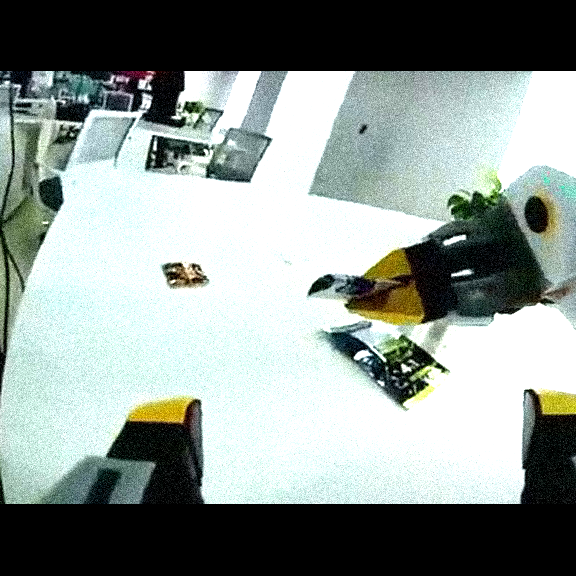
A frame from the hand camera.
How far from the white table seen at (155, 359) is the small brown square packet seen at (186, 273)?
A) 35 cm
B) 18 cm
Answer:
B
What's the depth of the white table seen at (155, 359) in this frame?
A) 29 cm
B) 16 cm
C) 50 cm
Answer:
A
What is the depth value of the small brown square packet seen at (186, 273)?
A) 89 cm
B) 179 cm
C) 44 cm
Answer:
C
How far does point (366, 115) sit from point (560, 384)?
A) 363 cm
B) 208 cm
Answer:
A
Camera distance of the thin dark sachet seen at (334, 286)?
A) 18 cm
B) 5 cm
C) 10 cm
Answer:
A
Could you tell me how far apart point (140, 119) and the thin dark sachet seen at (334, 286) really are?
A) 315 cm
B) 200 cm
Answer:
A
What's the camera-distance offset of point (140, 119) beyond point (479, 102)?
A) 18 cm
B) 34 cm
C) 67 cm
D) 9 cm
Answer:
B
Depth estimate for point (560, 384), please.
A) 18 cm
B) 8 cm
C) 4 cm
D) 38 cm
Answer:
D
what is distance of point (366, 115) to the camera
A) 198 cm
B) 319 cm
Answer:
B
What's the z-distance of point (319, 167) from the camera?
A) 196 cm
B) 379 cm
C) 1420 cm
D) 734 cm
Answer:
B
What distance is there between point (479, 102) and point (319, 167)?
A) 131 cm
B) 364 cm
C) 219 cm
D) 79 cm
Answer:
C
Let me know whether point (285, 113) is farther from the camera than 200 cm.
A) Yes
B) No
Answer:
A
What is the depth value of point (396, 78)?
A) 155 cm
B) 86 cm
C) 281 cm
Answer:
C
